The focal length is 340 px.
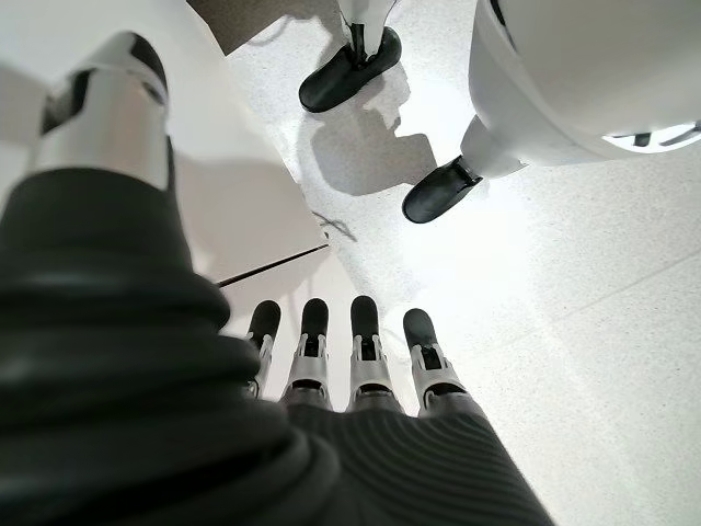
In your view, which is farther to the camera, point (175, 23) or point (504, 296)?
point (504, 296)

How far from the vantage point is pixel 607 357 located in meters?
0.538

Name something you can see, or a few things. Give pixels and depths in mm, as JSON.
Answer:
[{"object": "white cabinet", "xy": [219, 209], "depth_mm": 245}, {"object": "floor", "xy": [548, 253], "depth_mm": 557}]

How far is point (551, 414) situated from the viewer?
547 millimetres

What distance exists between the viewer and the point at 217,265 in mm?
203

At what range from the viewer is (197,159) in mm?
256

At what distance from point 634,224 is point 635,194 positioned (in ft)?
0.154

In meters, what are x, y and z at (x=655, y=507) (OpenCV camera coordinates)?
(0.490, 0.396, 0.522)

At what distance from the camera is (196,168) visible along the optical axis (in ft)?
0.808

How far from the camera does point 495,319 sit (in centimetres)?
56.1

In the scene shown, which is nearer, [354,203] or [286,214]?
[286,214]

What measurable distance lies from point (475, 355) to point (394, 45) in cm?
51.9

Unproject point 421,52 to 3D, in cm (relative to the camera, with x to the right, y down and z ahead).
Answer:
(15.2, -31.5, 57.2)

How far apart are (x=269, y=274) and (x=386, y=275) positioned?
0.351m

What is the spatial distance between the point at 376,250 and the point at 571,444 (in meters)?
0.417

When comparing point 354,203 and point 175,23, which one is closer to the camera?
point 175,23

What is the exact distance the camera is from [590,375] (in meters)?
0.539

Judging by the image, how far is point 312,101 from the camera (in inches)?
23.02
